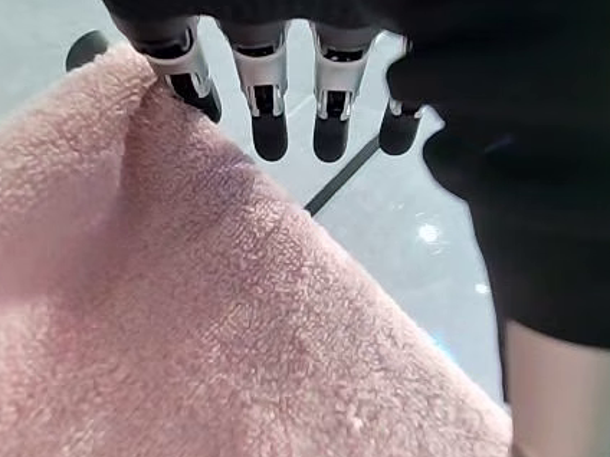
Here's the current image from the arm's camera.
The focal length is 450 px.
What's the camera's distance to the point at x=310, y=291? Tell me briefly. The depth is 6.0 inches.
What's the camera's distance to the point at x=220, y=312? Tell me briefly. The depth is 5.6 inches.
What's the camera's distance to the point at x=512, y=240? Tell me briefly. The depth is 2.4 inches.
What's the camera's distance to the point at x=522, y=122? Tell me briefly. The depth is 2.1 inches.
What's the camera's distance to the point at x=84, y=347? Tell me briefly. The depth is 5.1 inches.
